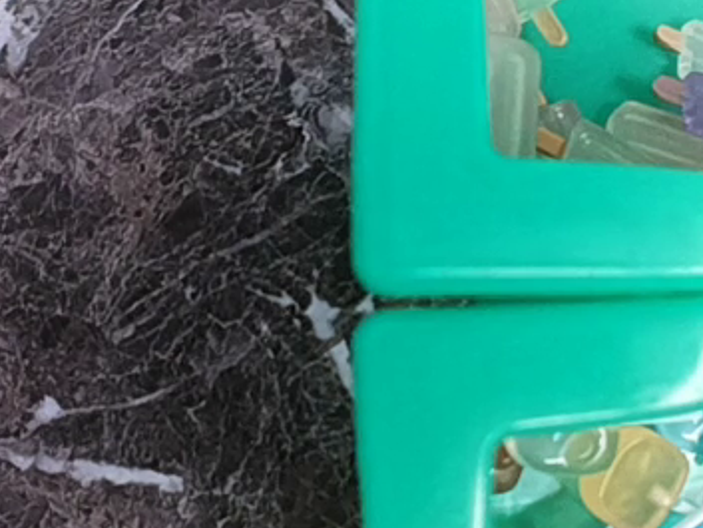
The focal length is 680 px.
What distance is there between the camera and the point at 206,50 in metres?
0.18

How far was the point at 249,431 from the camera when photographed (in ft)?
0.56

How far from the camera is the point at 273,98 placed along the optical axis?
184mm

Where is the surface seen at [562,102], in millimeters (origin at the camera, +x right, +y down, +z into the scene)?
(41, -32, 128)

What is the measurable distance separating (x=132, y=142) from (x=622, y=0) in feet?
0.42

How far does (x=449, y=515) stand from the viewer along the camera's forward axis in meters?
0.05

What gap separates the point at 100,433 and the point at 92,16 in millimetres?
118

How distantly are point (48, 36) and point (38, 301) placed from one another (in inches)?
3.04

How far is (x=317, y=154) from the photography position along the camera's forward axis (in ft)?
0.60

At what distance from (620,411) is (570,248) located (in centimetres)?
1.4

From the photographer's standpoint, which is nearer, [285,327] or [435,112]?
[435,112]

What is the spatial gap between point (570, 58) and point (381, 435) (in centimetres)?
10.7

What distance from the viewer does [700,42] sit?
13.2cm

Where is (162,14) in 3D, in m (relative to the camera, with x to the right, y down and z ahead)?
(-0.056, -0.072, 0.185)

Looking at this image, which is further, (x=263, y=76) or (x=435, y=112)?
(x=263, y=76)

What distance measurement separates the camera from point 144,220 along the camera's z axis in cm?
17.7

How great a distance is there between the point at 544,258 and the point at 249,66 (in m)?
0.15

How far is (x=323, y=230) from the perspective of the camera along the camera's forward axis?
0.591 ft

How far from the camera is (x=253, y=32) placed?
0.19m

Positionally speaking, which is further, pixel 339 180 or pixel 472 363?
pixel 339 180

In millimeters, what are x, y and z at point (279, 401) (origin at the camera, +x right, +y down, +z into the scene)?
(-19, 35, 174)
